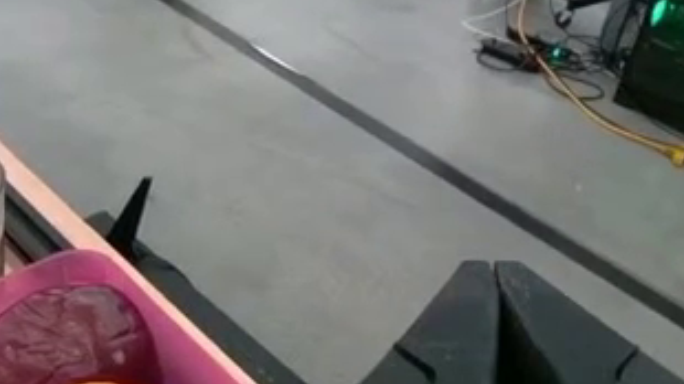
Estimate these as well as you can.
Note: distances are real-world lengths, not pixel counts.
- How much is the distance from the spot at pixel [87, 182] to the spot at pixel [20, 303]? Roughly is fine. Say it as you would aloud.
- One hundred sixty-five centimetres
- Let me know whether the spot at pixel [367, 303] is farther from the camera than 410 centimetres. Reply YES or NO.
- NO
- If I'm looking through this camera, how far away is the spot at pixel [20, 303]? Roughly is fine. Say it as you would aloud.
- Thirty-four centimetres
